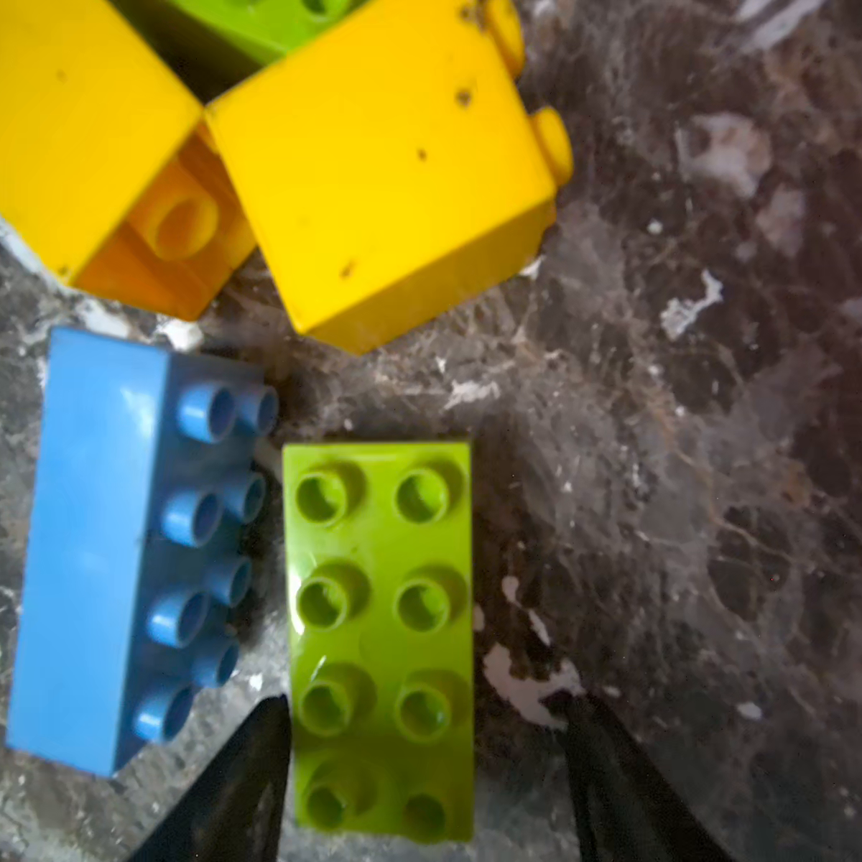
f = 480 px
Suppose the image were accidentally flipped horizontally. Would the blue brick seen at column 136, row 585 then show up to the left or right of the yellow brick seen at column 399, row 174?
right

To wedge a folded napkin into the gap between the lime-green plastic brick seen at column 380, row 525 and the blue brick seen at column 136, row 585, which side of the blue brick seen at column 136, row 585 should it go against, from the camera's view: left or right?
right

